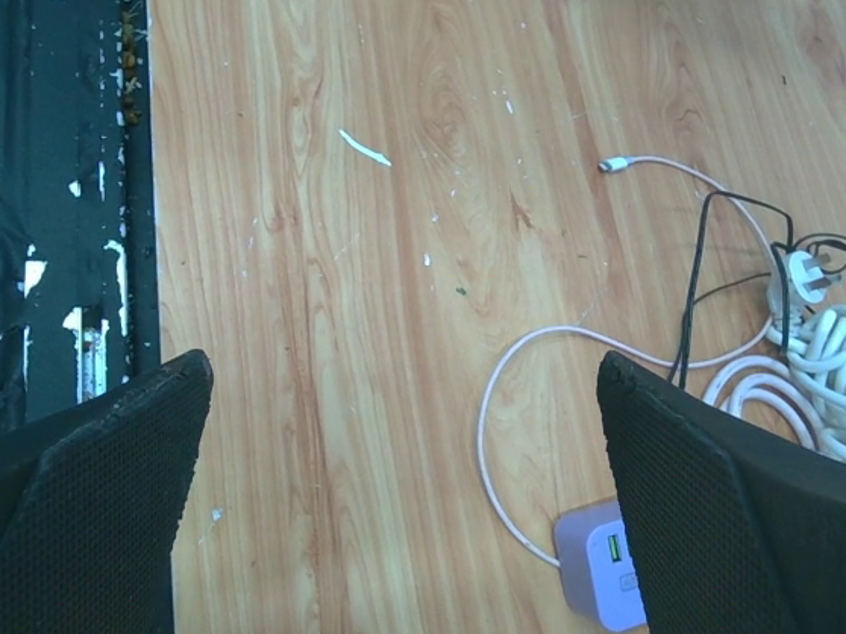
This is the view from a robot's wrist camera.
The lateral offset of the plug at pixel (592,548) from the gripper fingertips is 0.083 m to the right.
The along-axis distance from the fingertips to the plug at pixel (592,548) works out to 0.020 m.
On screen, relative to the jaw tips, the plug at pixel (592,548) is lower.
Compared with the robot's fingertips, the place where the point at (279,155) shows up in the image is higher.
